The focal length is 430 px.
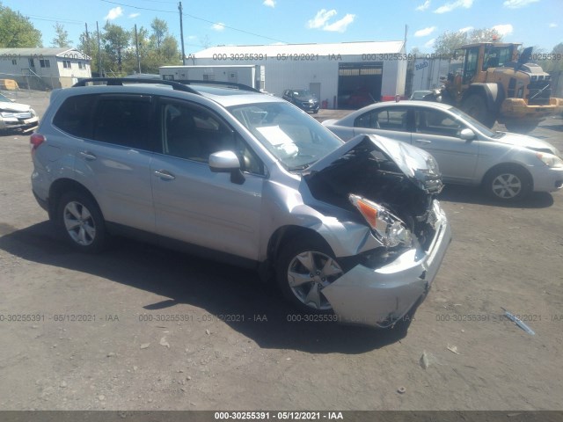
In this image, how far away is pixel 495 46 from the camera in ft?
55.2

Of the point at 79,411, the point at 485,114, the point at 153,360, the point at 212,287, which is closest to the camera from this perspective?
the point at 79,411

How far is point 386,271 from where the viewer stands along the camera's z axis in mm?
3252

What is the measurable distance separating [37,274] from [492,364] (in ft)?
14.4

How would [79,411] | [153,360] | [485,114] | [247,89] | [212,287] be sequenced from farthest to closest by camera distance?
[485,114] > [247,89] > [212,287] > [153,360] > [79,411]

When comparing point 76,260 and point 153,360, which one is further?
point 76,260

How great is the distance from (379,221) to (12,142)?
1401 cm

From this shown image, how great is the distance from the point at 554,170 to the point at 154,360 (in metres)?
6.95

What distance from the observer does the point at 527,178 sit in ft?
23.7

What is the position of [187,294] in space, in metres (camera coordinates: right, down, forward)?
(-0.90, 0.81, 4.14)

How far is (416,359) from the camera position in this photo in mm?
3264

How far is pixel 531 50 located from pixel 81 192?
59.0 ft

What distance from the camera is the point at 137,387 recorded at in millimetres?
2906

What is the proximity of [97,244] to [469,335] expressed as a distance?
13.0 feet

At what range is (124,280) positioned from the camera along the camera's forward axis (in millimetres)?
4445

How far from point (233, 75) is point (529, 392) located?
3164cm

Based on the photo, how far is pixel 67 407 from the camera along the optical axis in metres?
2.71

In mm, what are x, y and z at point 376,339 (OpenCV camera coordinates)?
(771, 1050, 3498)

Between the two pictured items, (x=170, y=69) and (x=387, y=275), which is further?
(x=170, y=69)

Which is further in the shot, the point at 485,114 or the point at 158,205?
the point at 485,114

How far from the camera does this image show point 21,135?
1521 centimetres

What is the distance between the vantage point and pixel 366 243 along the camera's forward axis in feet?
10.7

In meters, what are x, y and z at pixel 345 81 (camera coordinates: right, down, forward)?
(5.94, -12.08, 39.97)
